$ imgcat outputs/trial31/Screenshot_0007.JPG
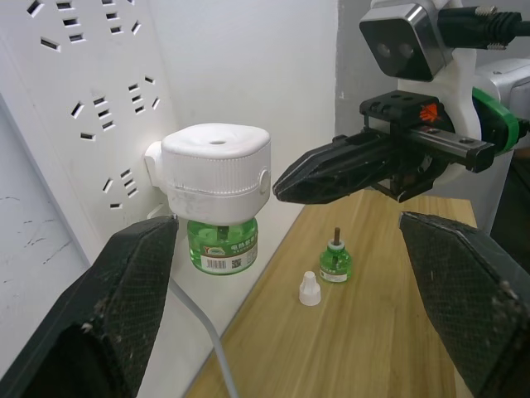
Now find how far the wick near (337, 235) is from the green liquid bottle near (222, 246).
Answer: 26 cm.
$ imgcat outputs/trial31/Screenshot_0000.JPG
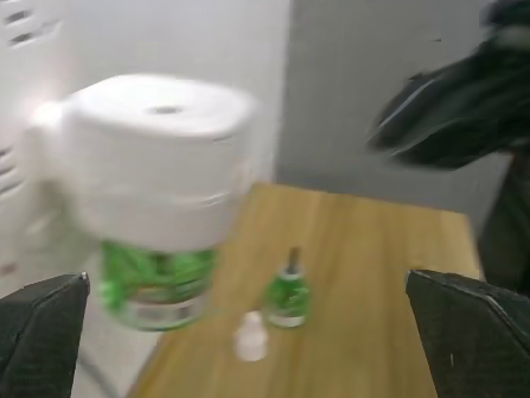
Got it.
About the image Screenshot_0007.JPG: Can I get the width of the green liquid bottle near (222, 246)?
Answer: 4 cm.
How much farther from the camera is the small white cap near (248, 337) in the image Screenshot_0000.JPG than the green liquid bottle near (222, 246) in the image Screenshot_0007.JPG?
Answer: 21 cm.
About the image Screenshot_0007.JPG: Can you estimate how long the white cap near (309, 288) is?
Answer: 4 cm.
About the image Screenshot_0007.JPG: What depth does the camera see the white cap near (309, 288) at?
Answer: 38 cm.
